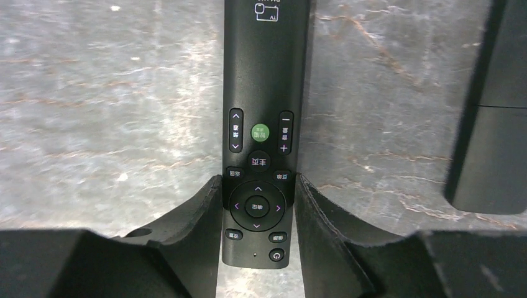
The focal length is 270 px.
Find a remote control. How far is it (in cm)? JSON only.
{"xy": [266, 23], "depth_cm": 11.8}
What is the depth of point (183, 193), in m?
0.168
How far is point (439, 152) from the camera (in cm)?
14.5
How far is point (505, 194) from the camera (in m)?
0.138
